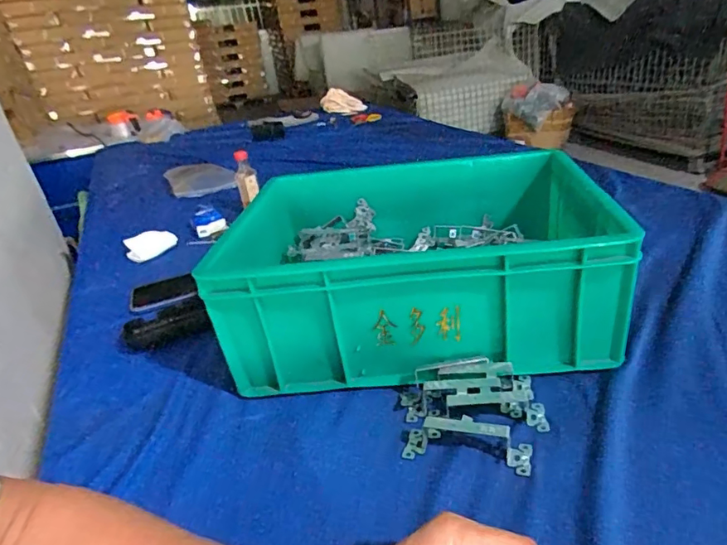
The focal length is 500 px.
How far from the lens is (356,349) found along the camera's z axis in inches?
19.33

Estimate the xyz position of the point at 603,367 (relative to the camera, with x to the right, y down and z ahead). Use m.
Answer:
(0.239, 0.094, 0.470)

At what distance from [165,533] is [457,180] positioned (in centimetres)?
51.5

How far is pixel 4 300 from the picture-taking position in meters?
1.140

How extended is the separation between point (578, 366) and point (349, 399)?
230 millimetres

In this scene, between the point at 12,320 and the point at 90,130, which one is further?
the point at 90,130

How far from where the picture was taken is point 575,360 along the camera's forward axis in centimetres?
47.5

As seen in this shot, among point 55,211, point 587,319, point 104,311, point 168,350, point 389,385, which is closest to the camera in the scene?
point 587,319

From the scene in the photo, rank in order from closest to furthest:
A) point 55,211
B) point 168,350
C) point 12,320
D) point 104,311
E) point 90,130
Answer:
point 168,350 → point 104,311 → point 12,320 → point 55,211 → point 90,130

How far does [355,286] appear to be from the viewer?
1.471ft

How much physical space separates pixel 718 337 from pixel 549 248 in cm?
24.1

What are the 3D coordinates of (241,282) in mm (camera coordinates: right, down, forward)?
(-105, 9, 454)

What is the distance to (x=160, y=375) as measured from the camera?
1.894 ft

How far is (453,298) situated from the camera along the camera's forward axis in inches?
17.77

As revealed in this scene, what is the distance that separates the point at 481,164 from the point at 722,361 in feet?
1.201

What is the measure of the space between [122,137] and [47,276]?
71.6 centimetres

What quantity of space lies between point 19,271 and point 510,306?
1.205 metres

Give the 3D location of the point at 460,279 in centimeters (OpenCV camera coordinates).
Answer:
(8.8, 0.6, 43.8)

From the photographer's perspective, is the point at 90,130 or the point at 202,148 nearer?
the point at 202,148

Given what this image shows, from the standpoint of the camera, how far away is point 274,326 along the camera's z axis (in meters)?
0.482

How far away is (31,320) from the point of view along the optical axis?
123.7 cm

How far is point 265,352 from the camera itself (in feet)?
1.632

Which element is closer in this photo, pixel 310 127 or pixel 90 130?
pixel 310 127
